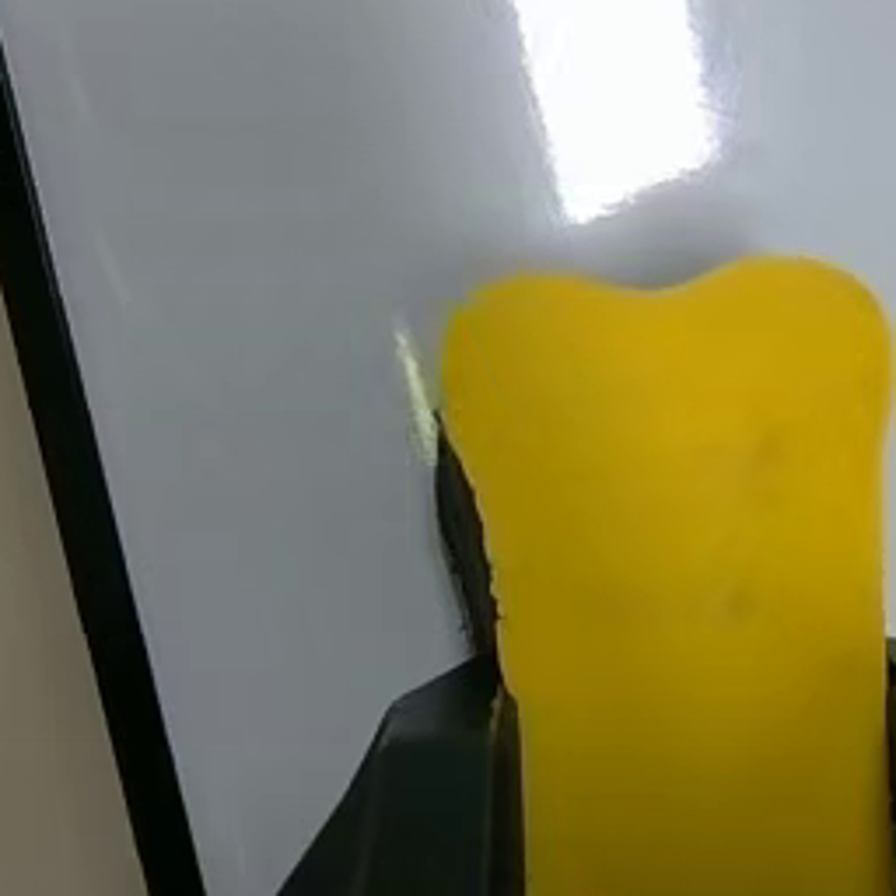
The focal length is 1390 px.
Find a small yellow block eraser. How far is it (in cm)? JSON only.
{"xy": [670, 453], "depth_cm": 8.8}
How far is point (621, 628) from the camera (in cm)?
8.6
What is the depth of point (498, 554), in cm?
8.8
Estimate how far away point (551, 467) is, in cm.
8.8
